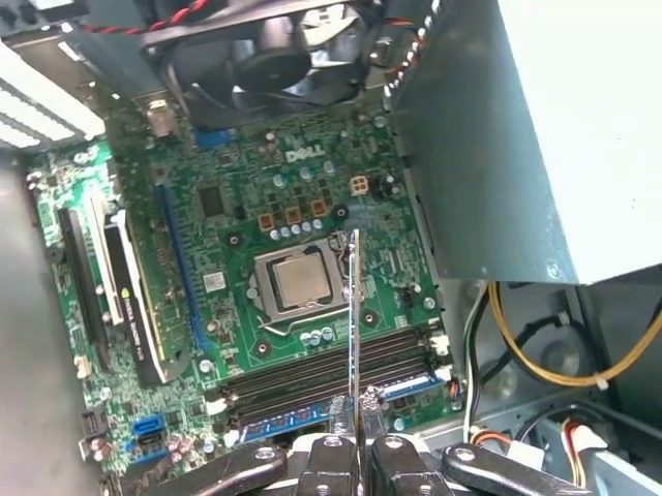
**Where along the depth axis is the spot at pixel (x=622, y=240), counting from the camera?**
14.8 centimeters.

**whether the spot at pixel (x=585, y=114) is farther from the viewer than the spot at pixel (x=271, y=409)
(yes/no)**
no

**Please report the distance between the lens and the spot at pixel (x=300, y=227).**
That's 28.0 centimeters.

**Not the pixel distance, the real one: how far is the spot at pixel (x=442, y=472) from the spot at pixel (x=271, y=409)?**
Around 18.5 centimeters.

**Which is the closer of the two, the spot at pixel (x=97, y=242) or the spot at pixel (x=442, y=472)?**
The spot at pixel (x=442, y=472), I think.

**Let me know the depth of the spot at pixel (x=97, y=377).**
Approximately 26.6 centimeters.

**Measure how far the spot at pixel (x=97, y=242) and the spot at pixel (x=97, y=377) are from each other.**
Straight line: 8.9 centimeters.

